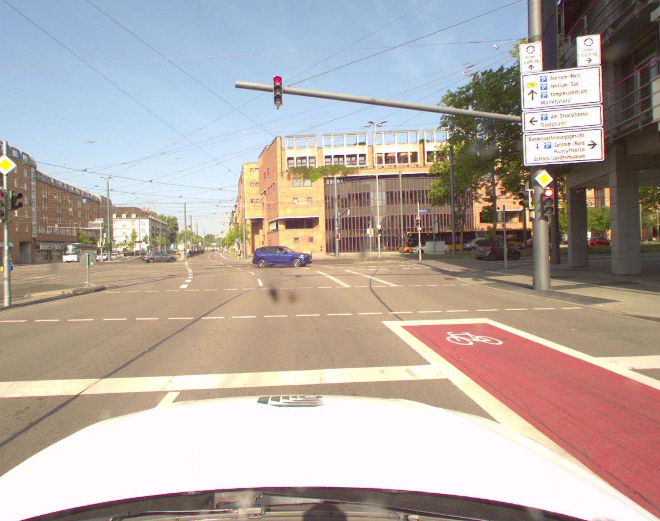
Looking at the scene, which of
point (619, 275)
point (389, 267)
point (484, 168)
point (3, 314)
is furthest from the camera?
point (484, 168)

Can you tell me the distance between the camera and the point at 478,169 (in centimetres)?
3499

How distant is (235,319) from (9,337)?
4.03 m

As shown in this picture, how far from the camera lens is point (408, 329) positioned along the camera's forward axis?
24.2 feet

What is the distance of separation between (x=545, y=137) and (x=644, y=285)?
5.21m

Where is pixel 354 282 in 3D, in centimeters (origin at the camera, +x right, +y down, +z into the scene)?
(95, 89, 1700)

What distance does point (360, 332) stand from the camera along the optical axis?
7.18m

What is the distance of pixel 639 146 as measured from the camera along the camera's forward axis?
15.1 m

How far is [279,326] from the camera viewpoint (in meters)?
7.66

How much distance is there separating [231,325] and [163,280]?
13505 millimetres

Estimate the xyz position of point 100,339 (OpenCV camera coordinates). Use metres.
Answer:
(-3.89, 1.32, 6.39)

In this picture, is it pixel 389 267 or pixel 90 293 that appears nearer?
pixel 90 293

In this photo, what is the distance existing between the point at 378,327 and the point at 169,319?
171 inches

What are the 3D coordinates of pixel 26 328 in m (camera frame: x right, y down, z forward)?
(-5.76, 1.29, 6.99)

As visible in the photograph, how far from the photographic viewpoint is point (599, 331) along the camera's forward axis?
7.41 meters

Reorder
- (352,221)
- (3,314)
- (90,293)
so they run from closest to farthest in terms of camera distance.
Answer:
(3,314)
(90,293)
(352,221)

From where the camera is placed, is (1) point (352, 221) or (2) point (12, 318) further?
(1) point (352, 221)

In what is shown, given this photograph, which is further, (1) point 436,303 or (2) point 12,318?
(1) point 436,303

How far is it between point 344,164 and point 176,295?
5827cm

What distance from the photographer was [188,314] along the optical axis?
8.94m

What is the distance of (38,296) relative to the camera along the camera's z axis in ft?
43.0

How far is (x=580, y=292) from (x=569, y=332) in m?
6.12

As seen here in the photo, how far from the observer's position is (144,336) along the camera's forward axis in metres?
6.63
